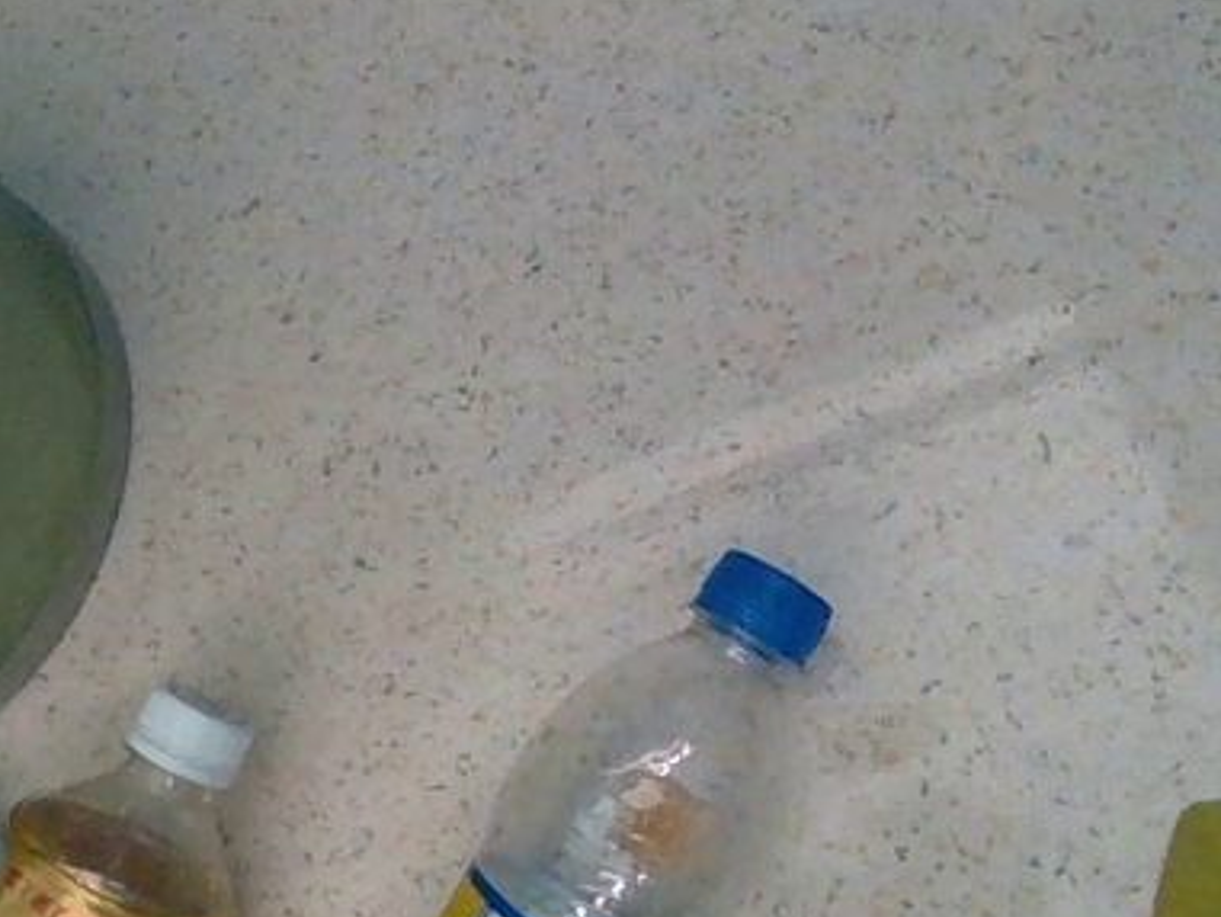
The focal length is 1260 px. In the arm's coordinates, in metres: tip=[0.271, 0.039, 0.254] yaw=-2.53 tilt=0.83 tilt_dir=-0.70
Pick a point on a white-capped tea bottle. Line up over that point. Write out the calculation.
White-capped tea bottle: pixel (78, 905)
Where the gripper would land: (798, 848)
Error right in the image ~ -0.164 m
Error up in the image ~ -0.012 m
Image right, in the arm's axes = (cos(yaw), sin(yaw)) = (cos(-2.53), sin(-2.53)) = (-0.819, -0.574)
Image up, in the arm's axes = (-sin(yaw), cos(yaw)) = (0.574, -0.819)
Move = error right * image right + error up * image up = -0.164 * (-0.819, -0.574) + (-0.012) * (0.574, -0.819) = (0.127, 0.104) m
New position = tip + move = (0.271, 0.039) + (0.127, 0.104) = (0.398, 0.143) m
Length of the move = sqrt(0.127**2 + 0.104**2) = 0.164 m
Lined up already (within 0.02 m)? 0.164 >= 0.02, so no
